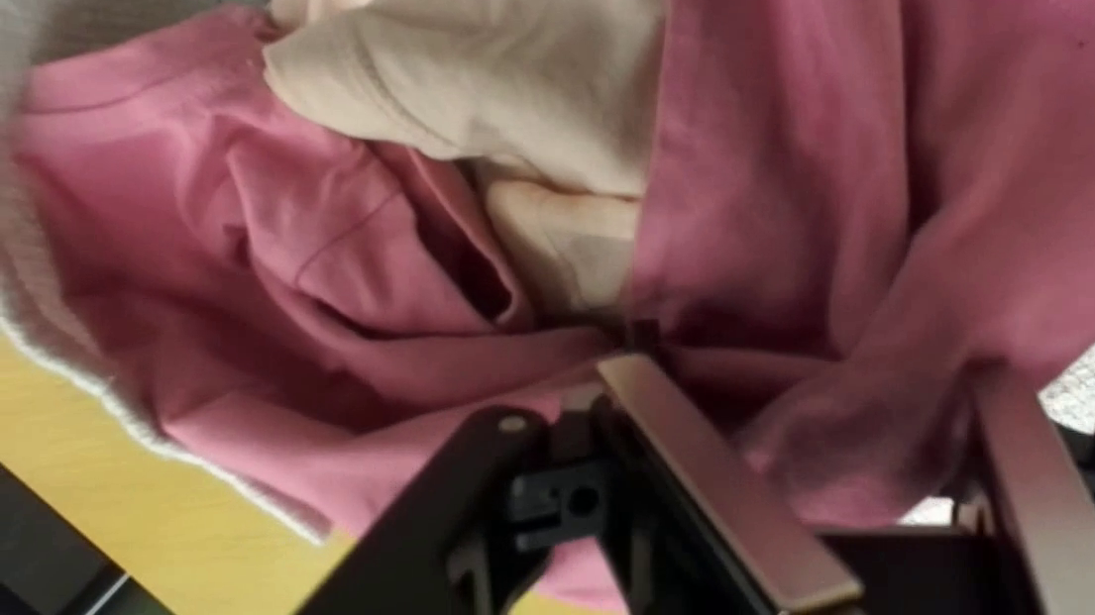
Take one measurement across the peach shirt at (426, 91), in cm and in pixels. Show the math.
Physical size: about 8.8 cm
Edge pixels: (265, 79), (654, 110)
Apparent size = sqrt((654 - 265)^2 + (110 - 79)^2) = 390 px
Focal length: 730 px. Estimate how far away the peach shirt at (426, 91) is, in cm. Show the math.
Distance = focal length * physical size / apparent size = 730 * 8.8 / 390 = 16.5 cm
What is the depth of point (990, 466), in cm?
10.6
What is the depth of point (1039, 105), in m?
0.135
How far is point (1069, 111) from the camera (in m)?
0.132
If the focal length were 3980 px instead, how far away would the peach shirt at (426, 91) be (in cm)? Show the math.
Distance = focal length * physical size / apparent size = 3980 * 8.8 / 390 = 89.8 cm
